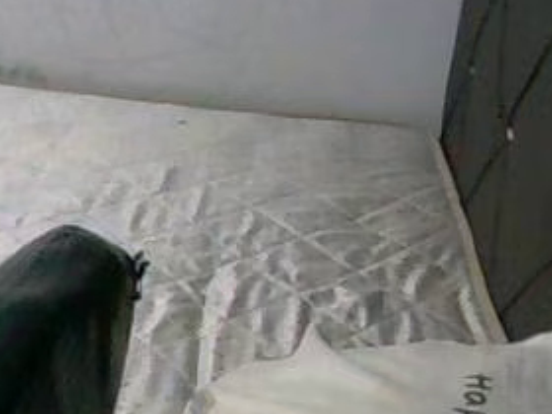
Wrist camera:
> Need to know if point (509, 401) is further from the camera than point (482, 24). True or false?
False
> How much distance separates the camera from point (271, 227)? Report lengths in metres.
Roughly 1.004 meters from the viewpoint.
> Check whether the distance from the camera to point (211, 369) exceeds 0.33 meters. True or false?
True
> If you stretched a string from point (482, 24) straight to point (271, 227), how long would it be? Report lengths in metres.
Just about 0.407 meters.
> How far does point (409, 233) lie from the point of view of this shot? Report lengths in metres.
Its depth is about 1.014 meters.
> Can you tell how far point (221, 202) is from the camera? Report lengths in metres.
It's about 1.059 meters away.
